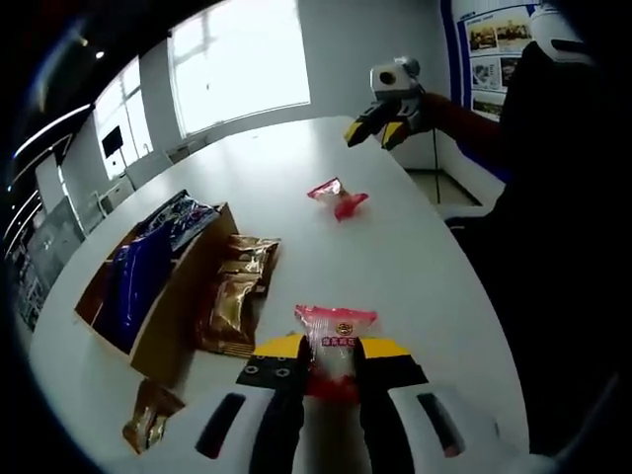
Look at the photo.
Prompt: How much greater is the camera distance to the white table at (425,267) than to the wooden box at (168,306)?
a: 5.5 centimeters
b: 13.2 centimeters
c: 8.6 centimeters
Response: a

Prompt: Tell me which of the spot at (419,117) and the spot at (333,372) sits nearer to the lens.
a: the spot at (419,117)
b: the spot at (333,372)
Response: b

Prompt: Distance, the pink candy packet at (337,330) to the white table at (425,267)?
a: 19.3 centimeters
b: 11.0 centimeters
Response: b

Prompt: i need the depth for the pink candy packet at (337,330)
a: 10.6 centimeters
b: 4.9 centimeters
Response: a

Prompt: Tell me if the spot at (464,351) is nearer to the camera than 17 centimeters.
a: Yes
b: No
Response: a

Prompt: I want to know how far the spot at (474,180) is from the camera.
a: 288.4 centimeters
b: 153.4 centimeters
Response: b

Prompt: Estimate how far from the lens the spot at (223,145) is.
a: 184.5 centimeters
b: 101.9 centimeters
Response: b

